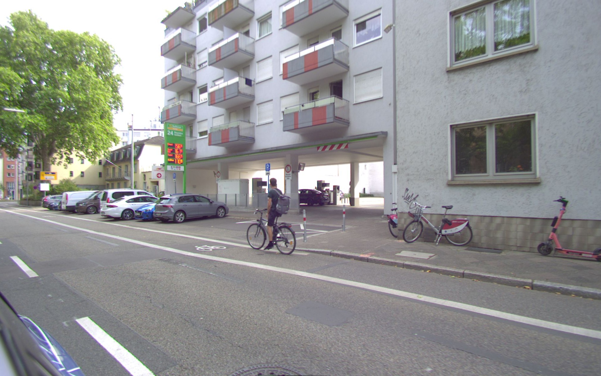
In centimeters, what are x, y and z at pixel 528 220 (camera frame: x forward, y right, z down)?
(700, 521, 73)

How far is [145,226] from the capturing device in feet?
50.8

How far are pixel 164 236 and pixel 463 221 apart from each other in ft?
32.3

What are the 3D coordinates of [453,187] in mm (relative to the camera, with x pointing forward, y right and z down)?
(8036, 4053, 9)

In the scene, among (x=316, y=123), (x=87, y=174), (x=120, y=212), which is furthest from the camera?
(x=87, y=174)

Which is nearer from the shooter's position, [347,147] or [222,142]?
[347,147]

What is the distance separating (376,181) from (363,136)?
46.6m

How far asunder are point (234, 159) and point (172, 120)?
7.94 meters

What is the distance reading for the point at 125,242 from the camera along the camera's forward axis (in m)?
9.88

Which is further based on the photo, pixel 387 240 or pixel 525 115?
pixel 387 240

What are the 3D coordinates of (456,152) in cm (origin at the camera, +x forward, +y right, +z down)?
(810, 416, -87)

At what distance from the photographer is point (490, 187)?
7480mm

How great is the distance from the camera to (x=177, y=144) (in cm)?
2253

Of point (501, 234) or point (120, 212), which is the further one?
point (120, 212)

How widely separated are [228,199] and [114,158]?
5326cm

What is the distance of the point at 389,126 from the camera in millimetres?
14620

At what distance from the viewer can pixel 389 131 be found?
48.0 feet

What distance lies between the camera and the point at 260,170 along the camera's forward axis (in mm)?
33959

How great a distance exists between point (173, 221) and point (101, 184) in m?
63.2

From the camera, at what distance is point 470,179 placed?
7.79m

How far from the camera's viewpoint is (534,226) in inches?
272

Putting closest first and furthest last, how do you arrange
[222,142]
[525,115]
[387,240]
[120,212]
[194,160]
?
[525,115], [387,240], [120,212], [222,142], [194,160]

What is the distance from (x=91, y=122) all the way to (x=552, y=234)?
55.3 m
